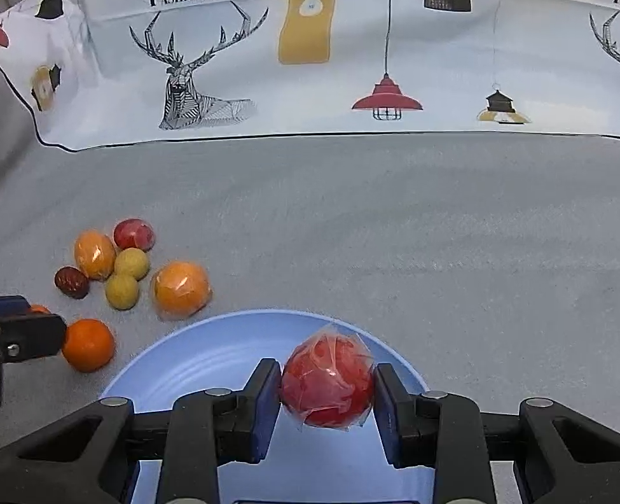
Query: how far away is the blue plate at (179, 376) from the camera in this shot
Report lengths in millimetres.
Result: 279 millimetres.
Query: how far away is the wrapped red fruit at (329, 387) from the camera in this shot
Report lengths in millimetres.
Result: 126 millimetres.
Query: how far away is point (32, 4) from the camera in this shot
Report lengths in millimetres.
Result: 563 millimetres.
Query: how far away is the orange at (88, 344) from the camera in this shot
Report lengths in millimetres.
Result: 289 millimetres.
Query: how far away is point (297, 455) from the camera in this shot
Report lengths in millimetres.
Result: 243 millimetres.
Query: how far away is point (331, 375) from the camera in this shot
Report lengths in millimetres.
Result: 128 millimetres.
